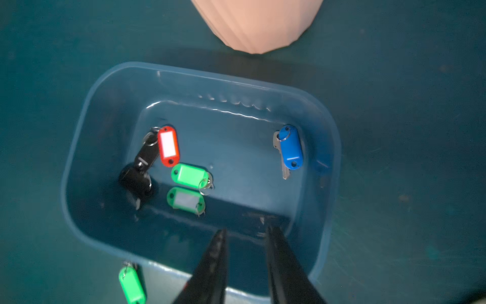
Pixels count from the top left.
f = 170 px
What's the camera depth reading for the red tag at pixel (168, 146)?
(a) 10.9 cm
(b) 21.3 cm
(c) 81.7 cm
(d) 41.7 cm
b
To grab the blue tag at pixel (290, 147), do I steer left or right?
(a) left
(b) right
b
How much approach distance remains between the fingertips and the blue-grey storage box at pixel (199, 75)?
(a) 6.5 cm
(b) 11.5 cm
b
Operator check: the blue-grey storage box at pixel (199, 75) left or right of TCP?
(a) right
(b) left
b
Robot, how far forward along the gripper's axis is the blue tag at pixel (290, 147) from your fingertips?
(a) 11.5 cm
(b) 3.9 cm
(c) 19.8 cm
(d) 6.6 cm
a
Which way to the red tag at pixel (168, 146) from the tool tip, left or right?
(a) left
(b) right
a
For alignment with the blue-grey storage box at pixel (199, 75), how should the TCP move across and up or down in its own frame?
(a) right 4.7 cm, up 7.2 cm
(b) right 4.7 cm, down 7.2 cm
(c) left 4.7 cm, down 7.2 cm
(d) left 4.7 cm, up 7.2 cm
d
